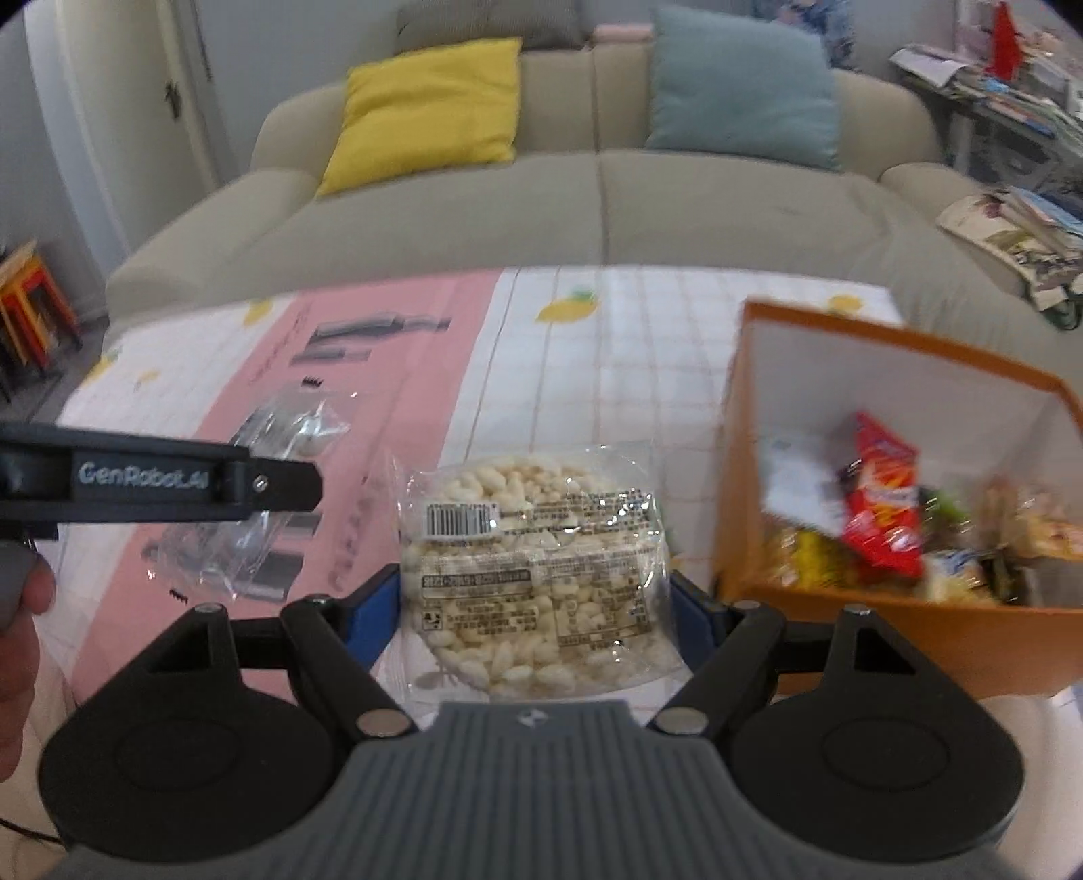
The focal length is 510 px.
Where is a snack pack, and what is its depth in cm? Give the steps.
Position in the image: (535, 591)
Endpoints: (402, 589), (666, 564)
Size in pixels = √((666 − 402)² + (589 − 564)²) = 265 px
Actual size ≈ 7.0 cm
Depth = focal length × actual size ÷ size in pixels = 510 × 7.0 ÷ 265 = 13.5 cm
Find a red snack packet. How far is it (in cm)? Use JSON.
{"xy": [881, 530], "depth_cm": 25.0}
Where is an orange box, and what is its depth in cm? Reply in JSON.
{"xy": [821, 355], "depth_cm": 31.2}
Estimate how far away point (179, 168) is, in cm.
198.2
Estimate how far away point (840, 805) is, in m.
0.04
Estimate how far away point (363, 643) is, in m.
0.10
